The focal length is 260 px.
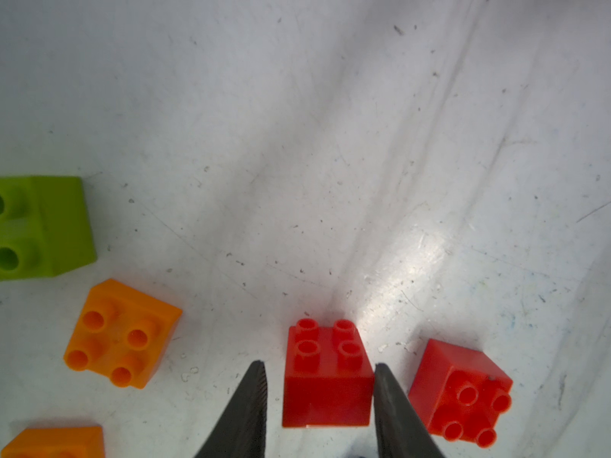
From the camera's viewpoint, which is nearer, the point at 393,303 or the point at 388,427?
the point at 388,427

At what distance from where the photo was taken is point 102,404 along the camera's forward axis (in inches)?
4.55

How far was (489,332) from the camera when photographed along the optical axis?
11.5 cm

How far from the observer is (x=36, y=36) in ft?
0.30

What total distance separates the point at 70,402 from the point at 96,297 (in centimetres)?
5.4

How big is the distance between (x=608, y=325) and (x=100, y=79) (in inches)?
9.46

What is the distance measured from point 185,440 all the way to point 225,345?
0.158ft

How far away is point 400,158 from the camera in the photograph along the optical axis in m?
0.10

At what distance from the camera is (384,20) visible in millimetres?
92

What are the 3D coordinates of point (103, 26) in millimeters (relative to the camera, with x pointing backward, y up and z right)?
(-91, 63, -67)

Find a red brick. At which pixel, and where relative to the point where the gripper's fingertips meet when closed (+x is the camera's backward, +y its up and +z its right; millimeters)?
(327, 392), offset (13, 2, 0)

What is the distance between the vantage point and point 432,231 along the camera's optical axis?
10.6 centimetres

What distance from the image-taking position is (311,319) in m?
0.11

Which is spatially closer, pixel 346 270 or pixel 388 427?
pixel 388 427

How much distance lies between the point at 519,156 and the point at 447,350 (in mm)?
83

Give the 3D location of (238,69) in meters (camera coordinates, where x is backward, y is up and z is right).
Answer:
(-0.094, 0.053, -0.023)

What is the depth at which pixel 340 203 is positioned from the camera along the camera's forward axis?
10.3 cm
